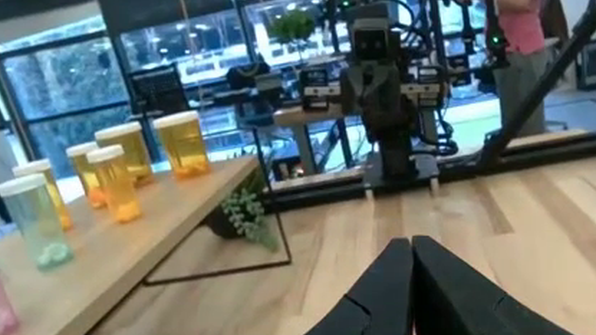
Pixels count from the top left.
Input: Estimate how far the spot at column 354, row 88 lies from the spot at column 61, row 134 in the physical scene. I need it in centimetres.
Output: 488.8
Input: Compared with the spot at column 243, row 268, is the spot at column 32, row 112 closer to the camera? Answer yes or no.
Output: No.
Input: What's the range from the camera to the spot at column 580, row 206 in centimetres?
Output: 53.7
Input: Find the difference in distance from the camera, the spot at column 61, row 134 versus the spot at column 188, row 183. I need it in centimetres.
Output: 434.8
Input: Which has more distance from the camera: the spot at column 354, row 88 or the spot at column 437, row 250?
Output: spot at column 354, row 88
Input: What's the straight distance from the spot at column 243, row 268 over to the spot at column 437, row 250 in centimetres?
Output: 54.4
